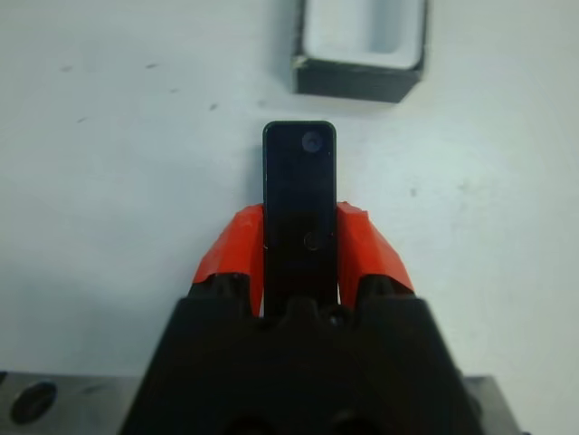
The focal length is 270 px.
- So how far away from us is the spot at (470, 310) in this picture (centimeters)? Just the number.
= 11.8
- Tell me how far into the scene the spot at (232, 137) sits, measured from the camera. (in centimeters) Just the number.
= 11.2
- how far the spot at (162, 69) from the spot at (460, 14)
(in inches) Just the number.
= 5.2
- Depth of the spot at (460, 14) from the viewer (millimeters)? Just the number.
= 117
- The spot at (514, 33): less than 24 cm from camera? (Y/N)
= Y
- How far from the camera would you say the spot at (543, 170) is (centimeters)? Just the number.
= 11.9
